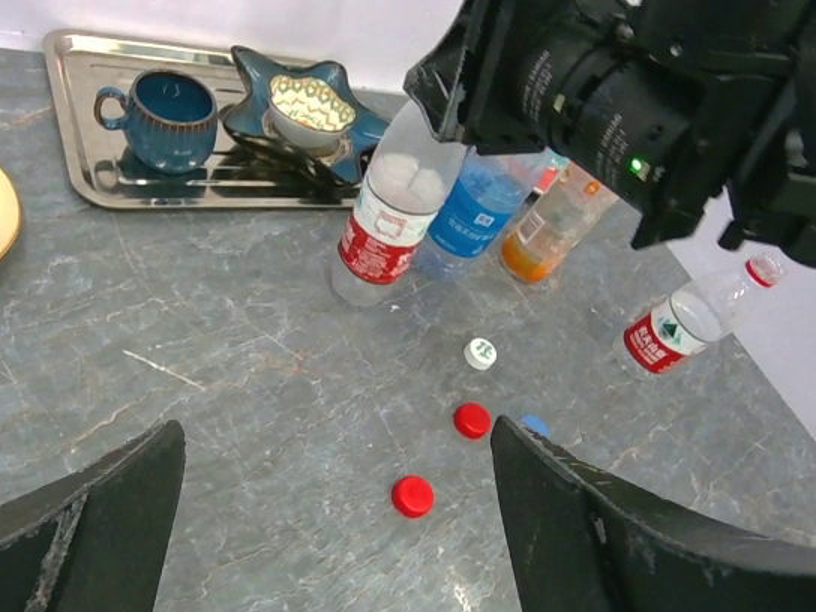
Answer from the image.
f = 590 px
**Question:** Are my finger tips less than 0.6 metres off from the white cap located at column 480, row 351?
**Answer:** yep

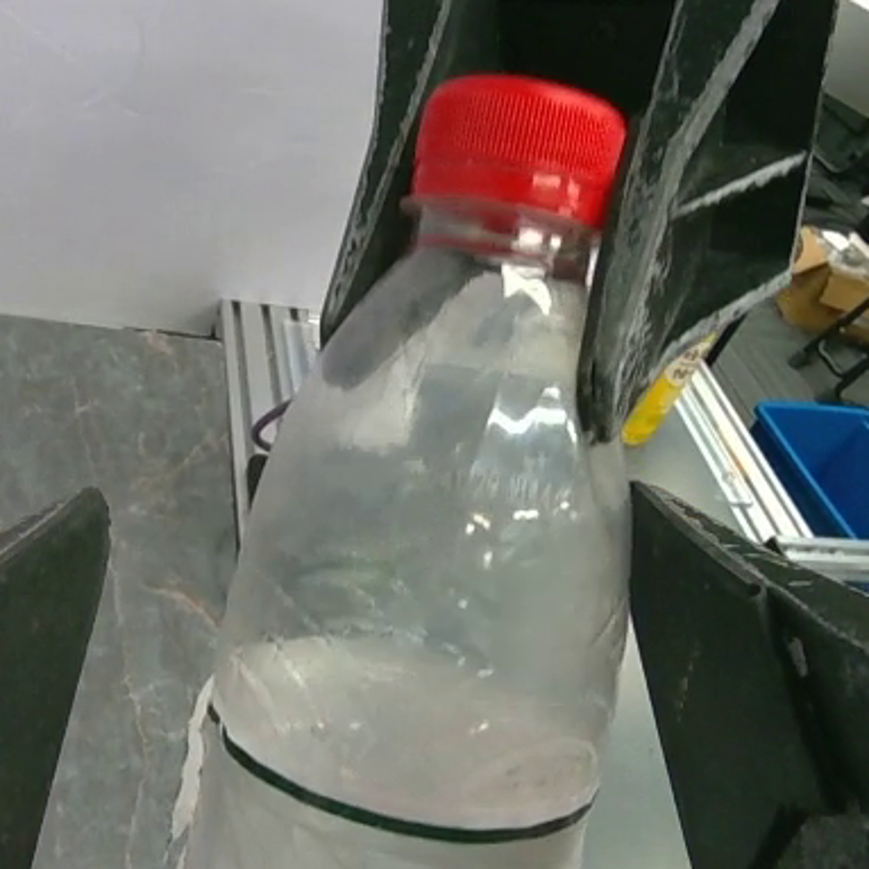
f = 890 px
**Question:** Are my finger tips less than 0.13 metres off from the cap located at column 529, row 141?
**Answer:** yep

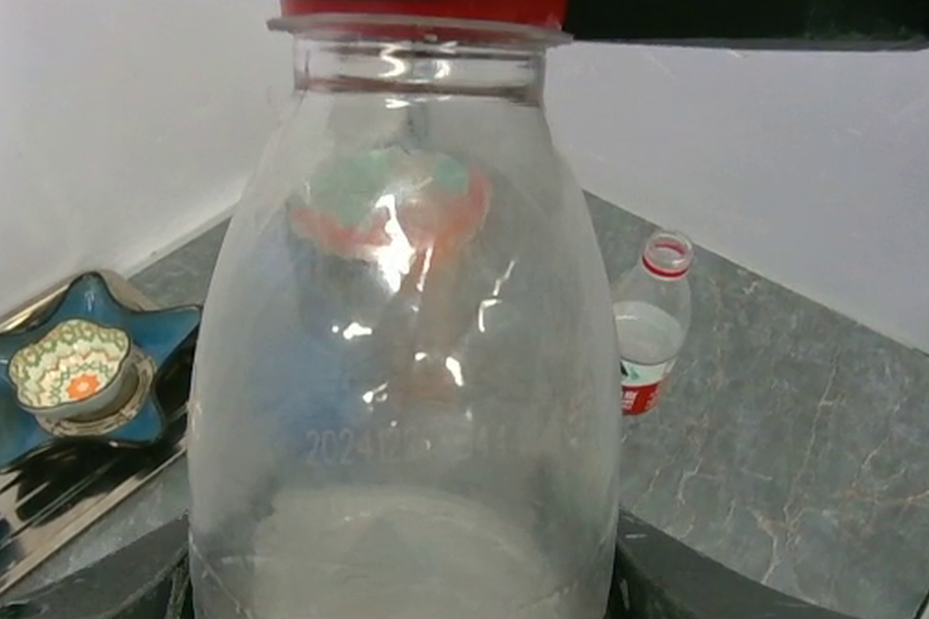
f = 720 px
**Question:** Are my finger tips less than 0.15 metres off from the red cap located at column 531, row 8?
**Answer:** yep

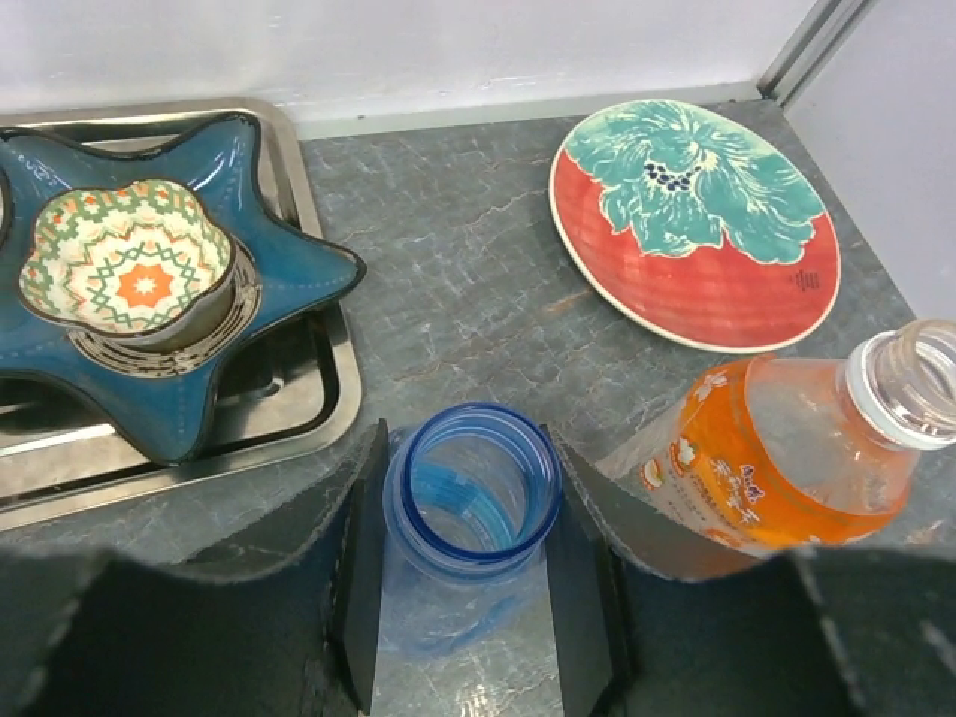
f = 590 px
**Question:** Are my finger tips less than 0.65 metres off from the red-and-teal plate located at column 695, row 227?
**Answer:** yep

